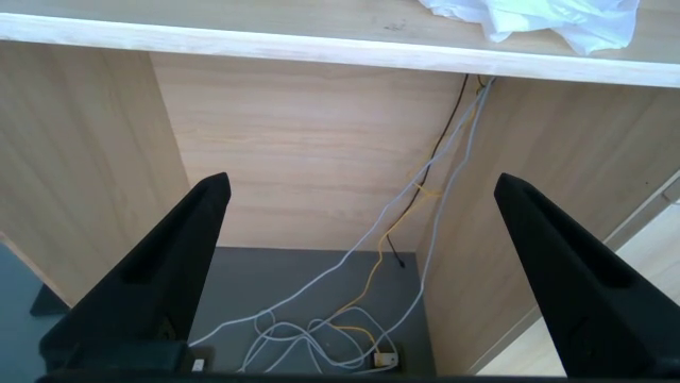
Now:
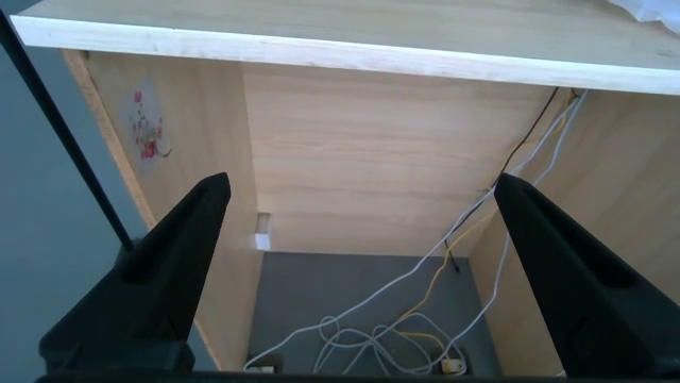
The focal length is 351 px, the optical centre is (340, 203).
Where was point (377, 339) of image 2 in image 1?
[311, 333]
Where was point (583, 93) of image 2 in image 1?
[488, 83]
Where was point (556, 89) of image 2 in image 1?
[465, 80]
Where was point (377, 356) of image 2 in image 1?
[309, 350]
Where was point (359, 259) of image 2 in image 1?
[304, 253]
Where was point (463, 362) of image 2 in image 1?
[396, 355]
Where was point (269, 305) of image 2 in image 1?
[208, 297]
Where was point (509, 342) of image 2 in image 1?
[440, 336]
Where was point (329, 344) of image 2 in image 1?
[262, 337]
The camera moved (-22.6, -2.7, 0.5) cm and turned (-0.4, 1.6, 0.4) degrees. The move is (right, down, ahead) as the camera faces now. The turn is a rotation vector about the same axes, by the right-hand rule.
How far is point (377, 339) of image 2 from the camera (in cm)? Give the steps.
Same point in image 1: (311, 333)
Lens distortion: small
With the camera's turn undone = (311, 333) rotated by (0.4, -1.6, -0.4) degrees = (302, 331)
Shift in x = 302 - 377 = -75 px
Pixels from centre = 302 - 340 = -38 px
Depth = (focal length * move right - pixels from centre * move ahead) / shift = (351 * (-22.6) - (-38) * 0.5) / (-75) = (-7932.6 - (-19)) / (-75) = -7913.6 / (-75) = 105.5 cm
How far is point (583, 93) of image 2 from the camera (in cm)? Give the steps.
Same point in image 1: (488, 83)
Lens distortion: small
With the camera's turn undone = (488, 83) rotated by (0.4, -1.6, -0.4) degrees = (476, 81)
Shift in x = 476 - 583 = -107 px
Pixels from centre = 476 - 340 = 136 px
Depth = (focal length * move right - pixels from centre * move ahead) / shift = (351 * (-22.6) - 136 * 0.5) / (-107) = (-7932.6 - 68) / (-107) = -8000.6 / (-107) = 74.8 cm
